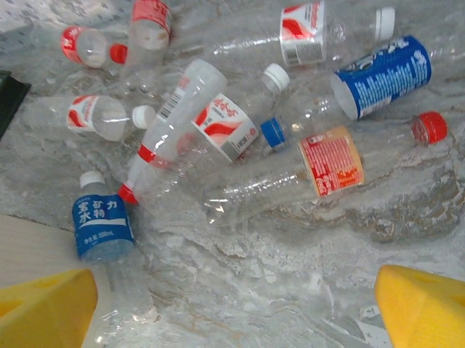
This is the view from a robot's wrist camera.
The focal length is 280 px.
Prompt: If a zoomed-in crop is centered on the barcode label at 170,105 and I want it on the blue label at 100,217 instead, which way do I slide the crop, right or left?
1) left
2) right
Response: 1

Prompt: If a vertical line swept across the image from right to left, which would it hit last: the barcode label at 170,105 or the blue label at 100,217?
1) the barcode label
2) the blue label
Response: 2

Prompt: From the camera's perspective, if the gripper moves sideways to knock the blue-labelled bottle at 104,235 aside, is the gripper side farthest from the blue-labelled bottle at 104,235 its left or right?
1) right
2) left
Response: 1

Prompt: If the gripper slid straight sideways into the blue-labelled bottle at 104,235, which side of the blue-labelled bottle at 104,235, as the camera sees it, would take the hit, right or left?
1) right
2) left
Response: 1

